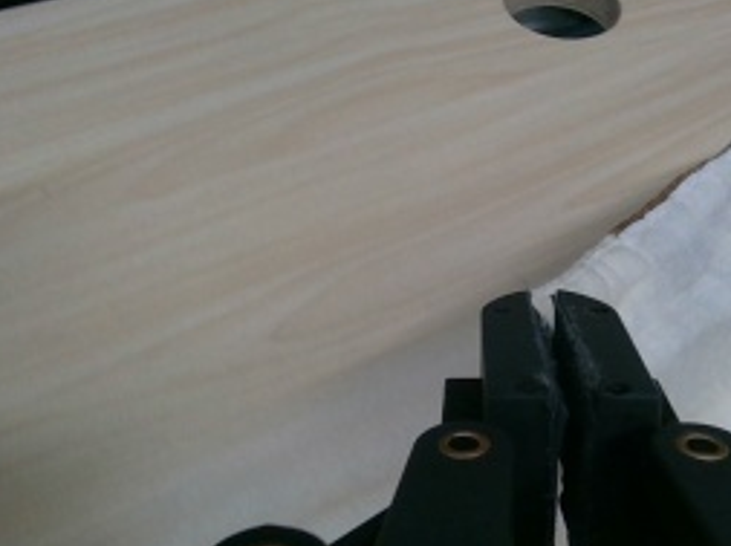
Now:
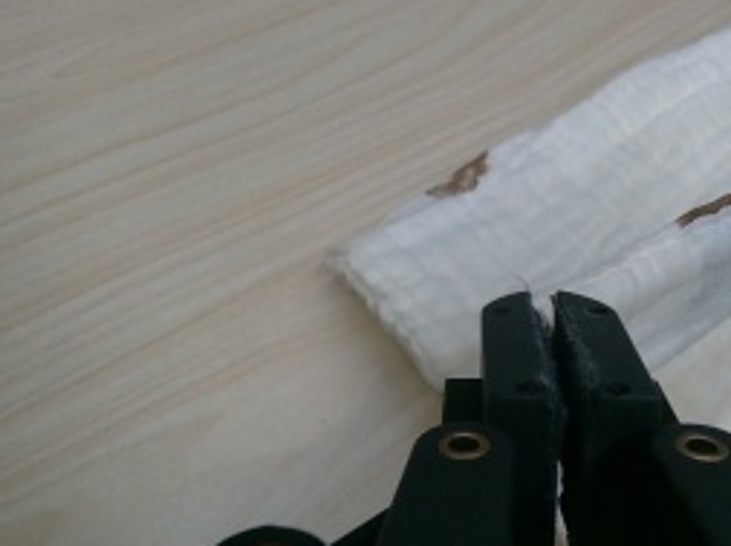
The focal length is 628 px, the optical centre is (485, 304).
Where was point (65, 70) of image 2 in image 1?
[283, 324]
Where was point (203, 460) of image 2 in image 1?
out of view
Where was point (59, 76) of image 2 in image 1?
[276, 335]
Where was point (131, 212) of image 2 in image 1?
out of view
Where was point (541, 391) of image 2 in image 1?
on the gripper
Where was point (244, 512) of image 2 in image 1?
out of view
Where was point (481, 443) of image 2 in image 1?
on the gripper
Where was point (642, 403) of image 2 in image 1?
on the gripper
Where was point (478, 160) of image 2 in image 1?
out of view
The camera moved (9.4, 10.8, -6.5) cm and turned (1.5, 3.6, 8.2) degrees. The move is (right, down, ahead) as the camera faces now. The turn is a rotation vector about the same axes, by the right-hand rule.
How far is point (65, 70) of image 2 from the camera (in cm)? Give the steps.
Same point in image 1: (283, 324)
Lens distortion: small
Without the rotation = (283, 324) rotated by (-1.5, -3.6, -8.2) degrees = (245, 373)
Shift in y = 373 − 70 = 303 px
Pixels from centre = 373 − 304 = 69 px
Depth = (focal length × move down − pixels from centre × move ahead) / shift = (628 × 10.8 − 69 × (-6.5)) / 303 = (6782.4 − (-448.5)) / 303 = 7230.9 / 303 = 23.9 cm
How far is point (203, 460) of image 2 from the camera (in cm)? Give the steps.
Same point in image 1: out of view, so can't triangulate
Depth ≈ 15.7 cm
